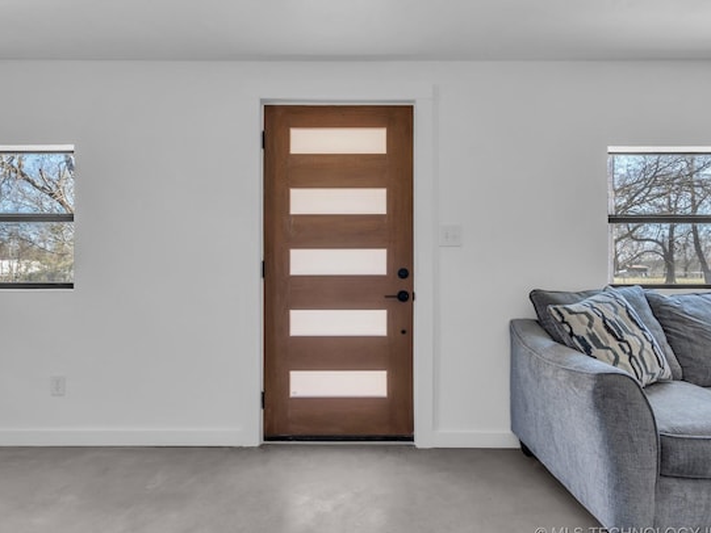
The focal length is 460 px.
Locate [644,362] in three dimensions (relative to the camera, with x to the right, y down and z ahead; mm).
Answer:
(1338, 448, 2145)

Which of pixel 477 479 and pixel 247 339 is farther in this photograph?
pixel 247 339

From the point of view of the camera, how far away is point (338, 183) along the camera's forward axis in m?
2.90

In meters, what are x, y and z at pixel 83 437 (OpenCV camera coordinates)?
(-1.66, 1.05, 2.82)

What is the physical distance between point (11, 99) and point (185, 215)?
1.29m

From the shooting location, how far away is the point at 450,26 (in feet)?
7.97

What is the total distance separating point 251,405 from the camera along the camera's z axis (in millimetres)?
2831

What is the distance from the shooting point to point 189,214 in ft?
9.35

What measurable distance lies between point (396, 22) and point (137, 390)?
2.58m

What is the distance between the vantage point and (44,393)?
2.84 m

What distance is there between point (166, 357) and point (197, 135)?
138cm

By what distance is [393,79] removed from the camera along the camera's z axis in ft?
9.35

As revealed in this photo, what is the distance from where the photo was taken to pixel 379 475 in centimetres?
241

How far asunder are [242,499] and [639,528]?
1639mm

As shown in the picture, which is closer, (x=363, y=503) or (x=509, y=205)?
(x=363, y=503)

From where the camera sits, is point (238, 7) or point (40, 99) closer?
point (238, 7)

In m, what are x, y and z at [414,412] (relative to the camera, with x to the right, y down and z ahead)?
(0.36, 0.90, 2.84)

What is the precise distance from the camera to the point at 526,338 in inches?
98.0

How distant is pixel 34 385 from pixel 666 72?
4.31 meters

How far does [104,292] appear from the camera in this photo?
2844 millimetres

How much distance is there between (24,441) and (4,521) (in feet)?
3.20
